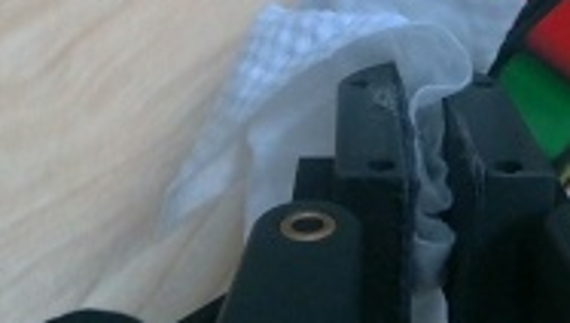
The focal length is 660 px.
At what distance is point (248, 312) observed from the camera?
0.060 m

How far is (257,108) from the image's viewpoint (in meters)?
0.092

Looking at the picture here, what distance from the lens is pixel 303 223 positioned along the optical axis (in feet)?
0.231

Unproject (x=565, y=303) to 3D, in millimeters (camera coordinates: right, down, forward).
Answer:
(27, 13, 61)

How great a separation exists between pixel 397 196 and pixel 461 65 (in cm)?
2.4

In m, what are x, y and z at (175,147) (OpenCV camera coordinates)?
(-0.023, -0.003, 0.146)

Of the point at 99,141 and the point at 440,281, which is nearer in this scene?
the point at 440,281

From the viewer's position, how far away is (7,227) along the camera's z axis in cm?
13.7

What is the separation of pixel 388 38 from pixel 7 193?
92mm

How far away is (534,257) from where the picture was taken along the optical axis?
0.072m

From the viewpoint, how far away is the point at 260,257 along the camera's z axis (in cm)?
6.6

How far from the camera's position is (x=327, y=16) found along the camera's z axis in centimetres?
8.9

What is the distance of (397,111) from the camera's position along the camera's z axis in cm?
7.9

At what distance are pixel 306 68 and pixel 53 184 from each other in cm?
7.5

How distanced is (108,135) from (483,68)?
3.52 inches

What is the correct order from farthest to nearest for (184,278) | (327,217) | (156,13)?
(156,13) > (184,278) > (327,217)
